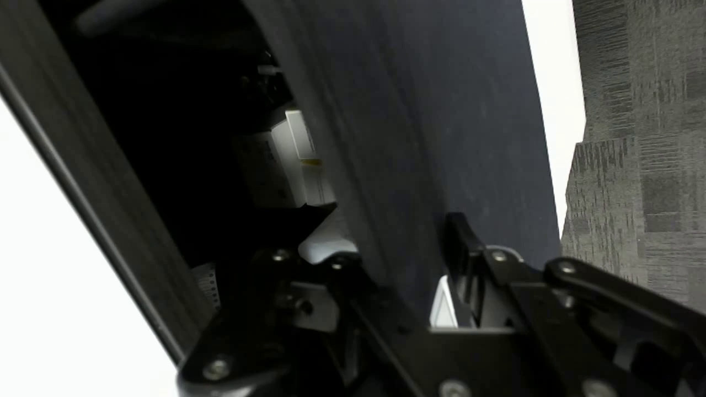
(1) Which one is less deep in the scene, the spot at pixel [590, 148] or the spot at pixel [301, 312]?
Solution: the spot at pixel [301, 312]
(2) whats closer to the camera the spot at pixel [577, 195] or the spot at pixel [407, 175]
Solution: the spot at pixel [407, 175]
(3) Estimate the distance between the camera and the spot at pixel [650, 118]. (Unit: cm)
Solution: approx. 115 centimetres
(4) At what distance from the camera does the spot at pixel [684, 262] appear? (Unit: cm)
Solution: approx. 128 centimetres
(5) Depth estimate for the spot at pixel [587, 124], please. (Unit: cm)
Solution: approx. 123 centimetres
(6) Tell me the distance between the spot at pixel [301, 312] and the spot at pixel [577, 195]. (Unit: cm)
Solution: approx. 145 centimetres
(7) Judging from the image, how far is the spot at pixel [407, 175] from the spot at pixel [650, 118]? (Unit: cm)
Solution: approx. 131 centimetres
